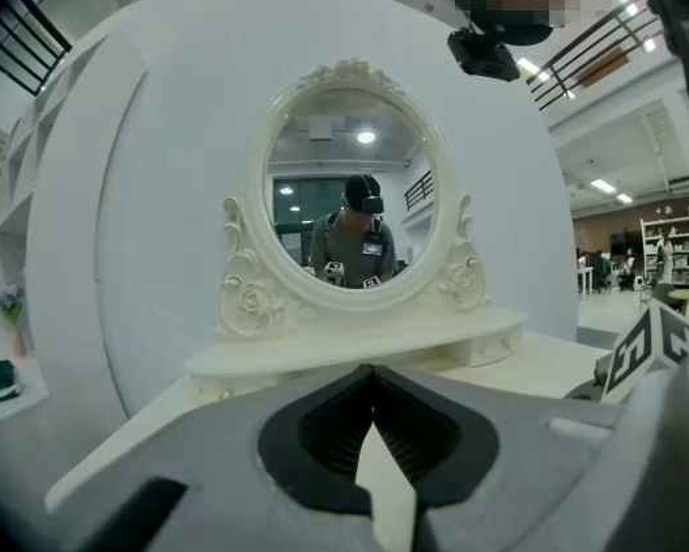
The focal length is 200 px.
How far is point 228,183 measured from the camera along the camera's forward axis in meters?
0.41

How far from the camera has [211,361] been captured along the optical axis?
0.33 meters

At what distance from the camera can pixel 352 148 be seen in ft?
1.62

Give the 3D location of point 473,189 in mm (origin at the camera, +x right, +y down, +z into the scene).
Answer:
(387, -267, 493)

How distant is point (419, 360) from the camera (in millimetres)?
430

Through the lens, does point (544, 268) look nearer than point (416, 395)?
No

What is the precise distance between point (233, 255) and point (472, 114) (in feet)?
2.83

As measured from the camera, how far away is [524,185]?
0.52 metres

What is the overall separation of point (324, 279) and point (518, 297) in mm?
642

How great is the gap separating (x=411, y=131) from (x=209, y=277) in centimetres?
66.6

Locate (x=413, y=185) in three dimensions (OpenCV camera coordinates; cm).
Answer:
(19.0, -25.6, 50.1)

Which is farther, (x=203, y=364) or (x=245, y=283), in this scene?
(x=245, y=283)

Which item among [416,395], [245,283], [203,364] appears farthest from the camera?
[245,283]

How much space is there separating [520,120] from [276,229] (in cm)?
108.9

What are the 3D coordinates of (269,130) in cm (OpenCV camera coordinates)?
(-19.4, -35.5, 41.5)

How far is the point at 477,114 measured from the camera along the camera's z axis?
1.605ft

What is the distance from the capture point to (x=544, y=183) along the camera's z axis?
53.7 centimetres

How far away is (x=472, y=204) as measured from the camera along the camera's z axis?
496 mm

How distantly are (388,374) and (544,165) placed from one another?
109.9 cm

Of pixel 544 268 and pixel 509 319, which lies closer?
pixel 509 319

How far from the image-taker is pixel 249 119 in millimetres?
413

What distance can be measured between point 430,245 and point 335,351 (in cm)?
33.0

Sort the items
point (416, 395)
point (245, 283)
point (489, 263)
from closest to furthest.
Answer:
point (416, 395) → point (245, 283) → point (489, 263)
